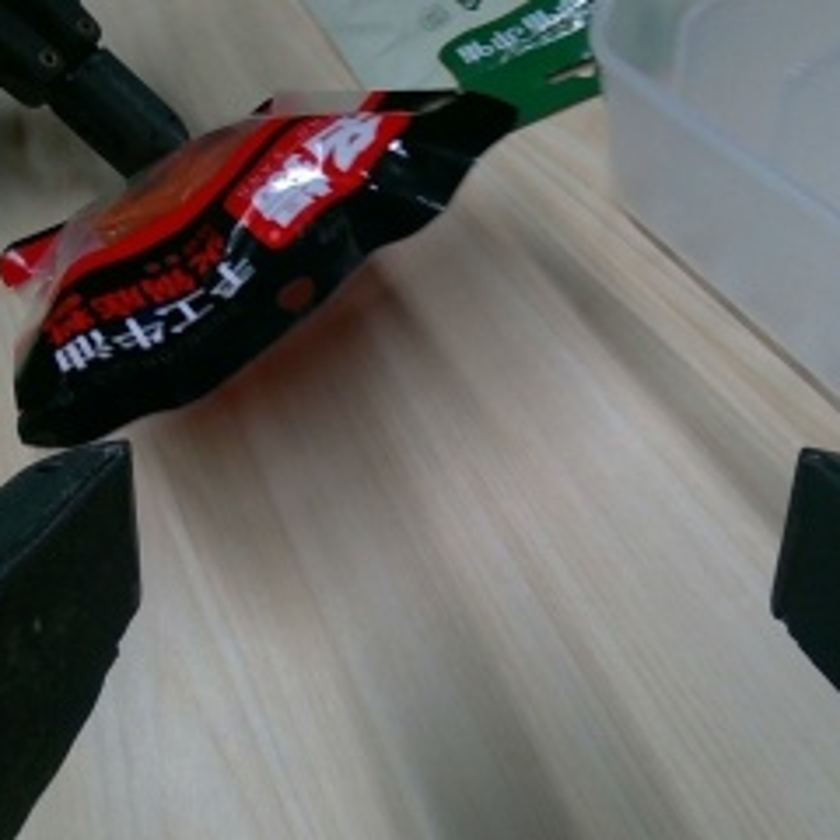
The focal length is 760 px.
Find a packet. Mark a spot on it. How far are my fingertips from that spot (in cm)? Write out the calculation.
Where the fingertips would meet: at (441, 464), depth ~ 11.2 cm
Packet: at (194, 264), depth ~ 16.1 cm
Ahead = object depth - fingertip depth = 16.1 - 11.2 = 4.9 cm
Right of the fingertips ~ -4.8 cm
Down from the fingertips ~ -4.0 cm
Total distance = sqrt(ahead**2 + right**2 + down**2) = sqrt(4.9**2 + (-4.8)**2 + (-4.0)**2) = 7.9 cm
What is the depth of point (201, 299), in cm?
15.4
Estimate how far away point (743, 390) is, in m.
0.175
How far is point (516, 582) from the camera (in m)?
0.160
